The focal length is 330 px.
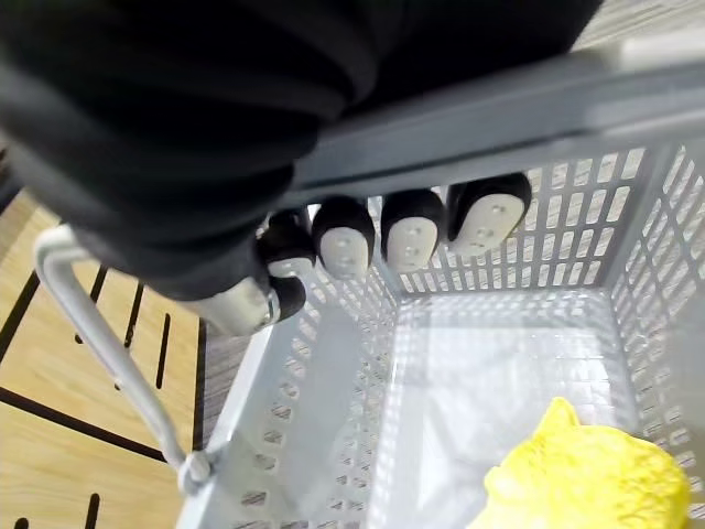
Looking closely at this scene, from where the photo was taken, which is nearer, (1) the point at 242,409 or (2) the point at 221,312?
(2) the point at 221,312

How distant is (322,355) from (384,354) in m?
0.115

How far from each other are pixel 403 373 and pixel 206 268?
1.007ft

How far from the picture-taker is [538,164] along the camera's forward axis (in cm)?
7.3

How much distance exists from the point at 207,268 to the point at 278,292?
0.106ft

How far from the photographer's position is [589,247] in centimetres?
26.6

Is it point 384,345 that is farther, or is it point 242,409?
point 384,345

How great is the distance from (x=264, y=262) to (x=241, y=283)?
1.1cm

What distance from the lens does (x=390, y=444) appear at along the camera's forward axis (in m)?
0.315

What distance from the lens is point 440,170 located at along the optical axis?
7.6 cm

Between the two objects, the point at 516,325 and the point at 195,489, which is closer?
the point at 195,489

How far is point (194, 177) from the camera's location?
52 millimetres

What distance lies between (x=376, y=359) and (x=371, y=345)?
18mm

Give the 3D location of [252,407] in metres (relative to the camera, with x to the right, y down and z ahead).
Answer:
(-0.050, 0.070, 0.180)

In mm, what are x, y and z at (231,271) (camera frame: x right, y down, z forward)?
(-26, -1, 77)

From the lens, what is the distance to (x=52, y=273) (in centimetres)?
9.8

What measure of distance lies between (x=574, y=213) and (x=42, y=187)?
290 mm

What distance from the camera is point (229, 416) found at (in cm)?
17.2

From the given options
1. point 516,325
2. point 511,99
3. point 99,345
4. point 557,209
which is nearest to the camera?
point 511,99

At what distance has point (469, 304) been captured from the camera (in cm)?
35.1

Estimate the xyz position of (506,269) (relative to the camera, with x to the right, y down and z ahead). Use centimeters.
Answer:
(15.2, -0.8, 31.4)

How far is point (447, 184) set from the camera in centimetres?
8.0

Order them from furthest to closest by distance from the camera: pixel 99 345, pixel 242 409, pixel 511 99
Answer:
pixel 242 409 > pixel 99 345 > pixel 511 99
